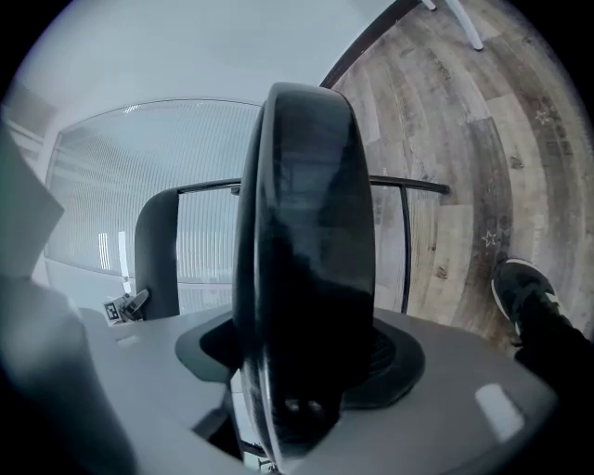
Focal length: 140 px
[request] What's the distance to the spot at (183,147) from the camera position?
(A) 119.2 cm
(B) 57.7 cm
[reply] (B) 57.7 cm
[request] So how far away from us is the spot at (412,231) in this picture?
(A) 74.5 cm
(B) 326.6 cm
(C) 35.6 cm
(D) 156.0 cm
[reply] (C) 35.6 cm
[request] The spot at (386,152) is how far from the camera?
(A) 43.5 cm
(B) 69.5 cm
[reply] (A) 43.5 cm
[request] Estimate how far from the lens the spot at (424,258) is.
(A) 16.4 cm
(B) 31.6 cm
(C) 8.5 cm
[reply] (B) 31.6 cm
[request] How far is the spot at (407,149) from me, looking through this camera?
(A) 22.0 cm
(B) 35.4 cm
(C) 13.7 cm
(D) 8.5 cm
[reply] (B) 35.4 cm
[request] How far from the camera would you say the spot at (175,153) is?
(A) 56.6 cm
(B) 80.7 cm
(C) 39.7 cm
(D) 27.8 cm
[reply] (A) 56.6 cm
[request] Find the distance between the spot at (249,117) and the camera.
(A) 45.5 cm
(B) 68.3 cm
[reply] (B) 68.3 cm
